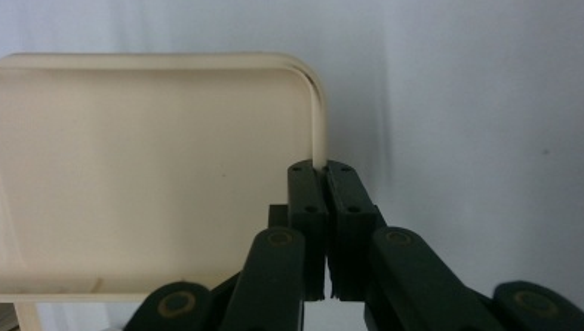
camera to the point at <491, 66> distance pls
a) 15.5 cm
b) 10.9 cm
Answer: b
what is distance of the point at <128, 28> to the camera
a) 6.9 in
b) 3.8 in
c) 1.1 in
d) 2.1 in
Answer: a
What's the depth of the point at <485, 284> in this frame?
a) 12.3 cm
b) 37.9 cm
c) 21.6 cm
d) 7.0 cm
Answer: a
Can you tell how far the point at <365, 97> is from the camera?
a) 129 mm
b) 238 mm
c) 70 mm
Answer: a
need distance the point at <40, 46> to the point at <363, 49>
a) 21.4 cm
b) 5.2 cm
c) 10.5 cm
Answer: a
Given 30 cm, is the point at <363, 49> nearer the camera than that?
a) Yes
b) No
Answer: a
